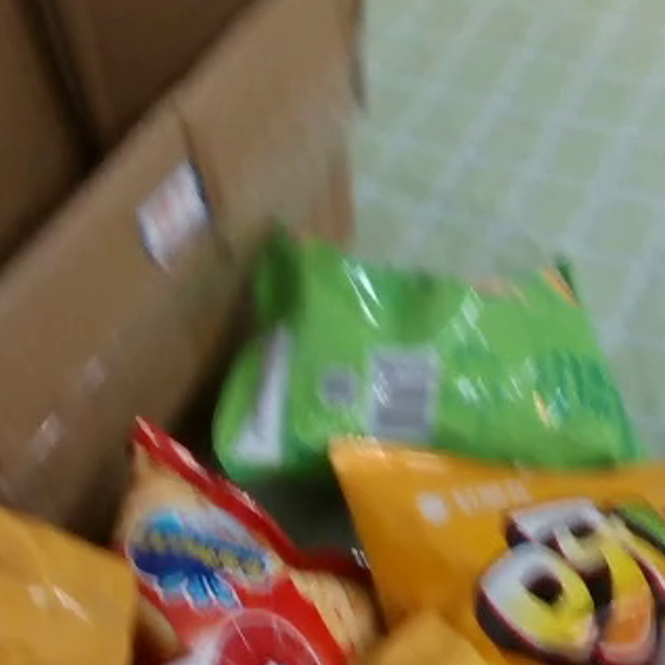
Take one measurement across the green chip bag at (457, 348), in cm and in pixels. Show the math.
Actual size ≈ 16.5 cm
Edges: (237, 360), (596, 341)
Size in the image = sqrt((596 - 237)^2 + (360 - 341)^2) = 360 px
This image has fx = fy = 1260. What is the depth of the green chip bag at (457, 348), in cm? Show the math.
Depth = focal length * actual size / size in the image = 1260 * 16.5 / 360 = 57.8 cm
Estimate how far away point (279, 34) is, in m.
0.53
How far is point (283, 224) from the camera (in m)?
0.59
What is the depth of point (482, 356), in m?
0.55
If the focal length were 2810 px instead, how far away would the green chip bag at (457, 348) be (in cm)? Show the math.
Depth = focal length * actual size / size in the image = 2810 * 16.5 / 360 = 128.8 cm
